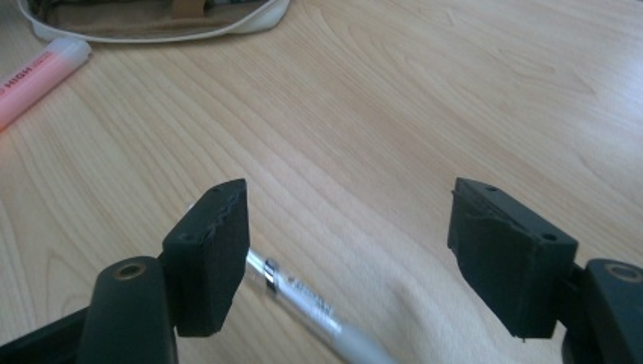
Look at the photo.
- Tell me which of the point at (122,50) and the pen at (299,298) sits nearer to the lens. Answer in a sentence.
- Of the point at (122,50) and the pen at (299,298), nearest the camera position is the pen at (299,298).
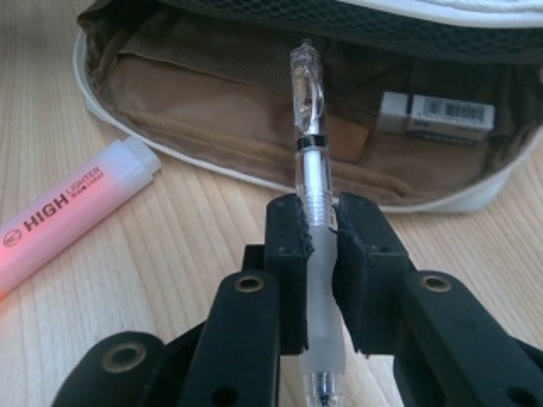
- Tell me which of the point at (235,128) and the point at (304,338) sits nearer to the lens. Answer in a sentence.
- Of the point at (235,128) and the point at (304,338), nearest the camera position is the point at (304,338).
